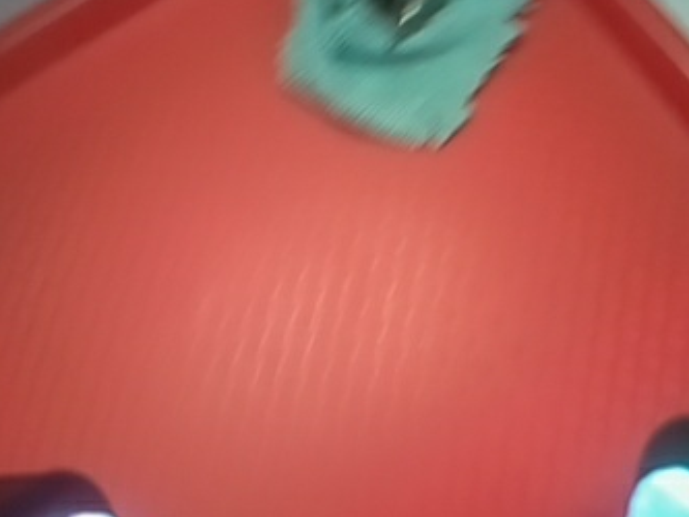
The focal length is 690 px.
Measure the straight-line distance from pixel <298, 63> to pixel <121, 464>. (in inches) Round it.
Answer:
7 inches
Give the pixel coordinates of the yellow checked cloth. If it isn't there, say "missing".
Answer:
missing
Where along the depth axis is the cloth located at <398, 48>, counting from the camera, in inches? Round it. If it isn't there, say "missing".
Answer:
10 inches
